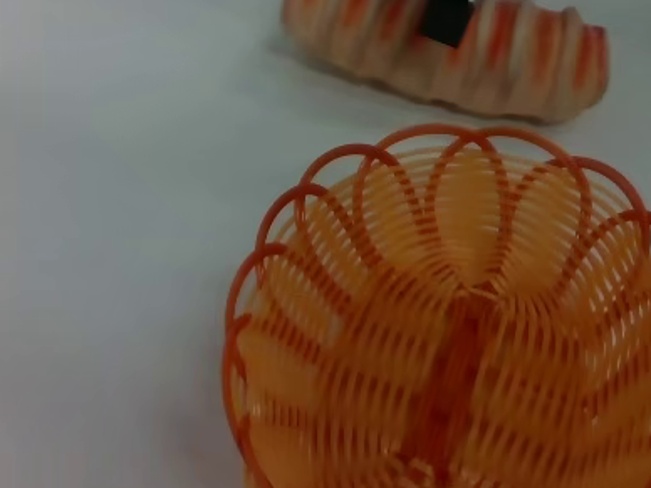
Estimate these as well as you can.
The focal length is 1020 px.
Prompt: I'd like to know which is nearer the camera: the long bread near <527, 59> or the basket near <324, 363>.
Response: basket

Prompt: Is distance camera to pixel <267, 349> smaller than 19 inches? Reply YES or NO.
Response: YES.

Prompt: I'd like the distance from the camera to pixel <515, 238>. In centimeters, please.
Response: 34.4

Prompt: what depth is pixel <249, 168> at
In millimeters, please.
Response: 395

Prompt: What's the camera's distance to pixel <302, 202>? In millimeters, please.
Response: 309

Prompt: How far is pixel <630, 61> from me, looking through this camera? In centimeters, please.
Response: 46.4

